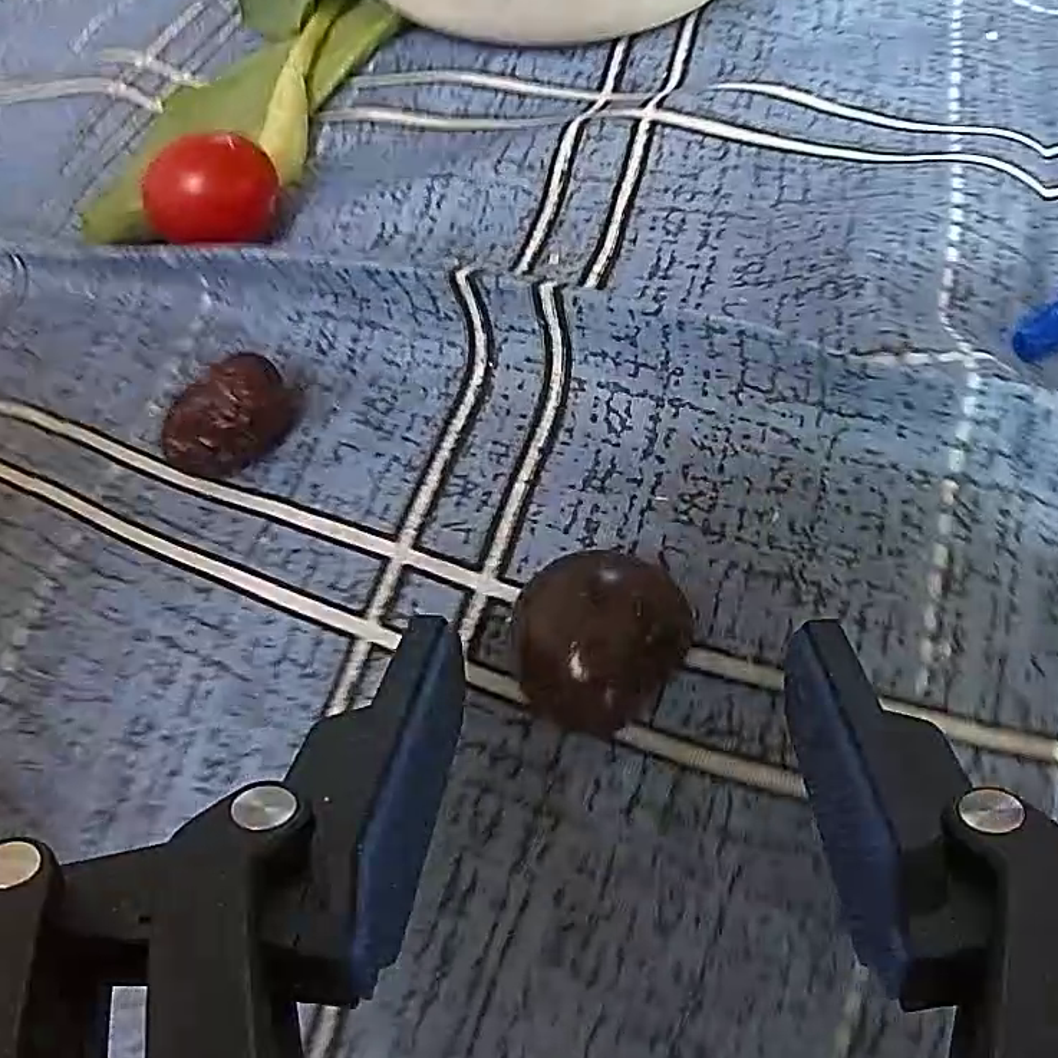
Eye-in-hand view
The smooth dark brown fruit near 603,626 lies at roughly twelve centimetres from the camera.
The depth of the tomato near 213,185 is seventeen centimetres.
